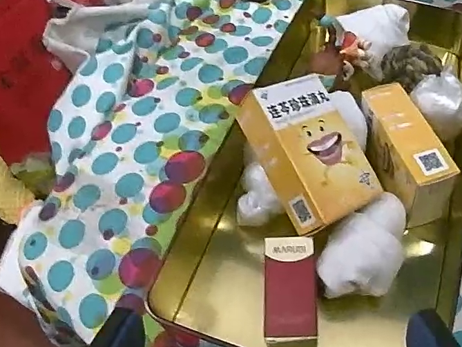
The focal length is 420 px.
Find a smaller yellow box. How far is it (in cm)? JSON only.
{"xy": [409, 151], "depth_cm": 25.0}
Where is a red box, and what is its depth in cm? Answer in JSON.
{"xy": [290, 296], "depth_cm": 22.6}
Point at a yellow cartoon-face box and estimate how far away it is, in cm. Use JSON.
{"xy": [313, 161], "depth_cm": 23.4}
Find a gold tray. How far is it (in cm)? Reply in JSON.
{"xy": [454, 272], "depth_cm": 21.4}
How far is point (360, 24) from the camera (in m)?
0.343
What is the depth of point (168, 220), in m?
0.301
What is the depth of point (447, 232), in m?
0.272
